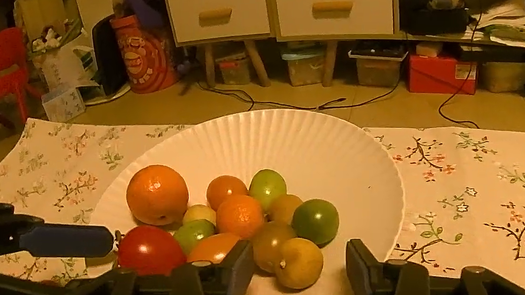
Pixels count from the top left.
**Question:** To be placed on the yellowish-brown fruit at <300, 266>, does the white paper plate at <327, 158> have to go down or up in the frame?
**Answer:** Down

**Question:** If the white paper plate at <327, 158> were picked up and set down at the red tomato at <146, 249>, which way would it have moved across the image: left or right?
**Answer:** Left

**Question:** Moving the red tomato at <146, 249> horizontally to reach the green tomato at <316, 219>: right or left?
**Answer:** Right

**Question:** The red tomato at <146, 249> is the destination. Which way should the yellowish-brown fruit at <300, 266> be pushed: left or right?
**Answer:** Left

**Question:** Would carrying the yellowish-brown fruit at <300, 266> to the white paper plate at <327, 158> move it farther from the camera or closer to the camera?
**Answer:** Farther

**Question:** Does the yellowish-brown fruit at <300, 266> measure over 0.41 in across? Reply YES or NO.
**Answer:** YES

